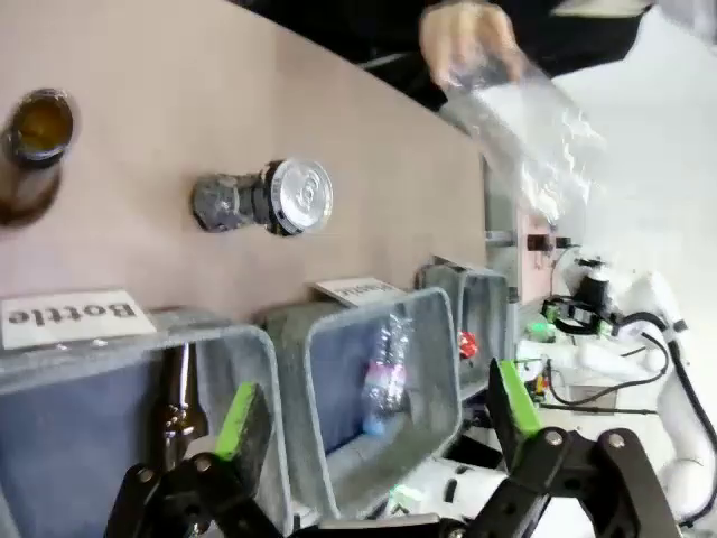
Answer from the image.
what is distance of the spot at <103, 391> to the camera 0.274 meters
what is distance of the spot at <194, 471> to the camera 0.091 meters
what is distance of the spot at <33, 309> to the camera 0.222 meters
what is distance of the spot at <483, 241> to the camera 0.968 meters
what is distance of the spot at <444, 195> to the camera 0.783 meters
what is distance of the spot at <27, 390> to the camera 0.220 meters
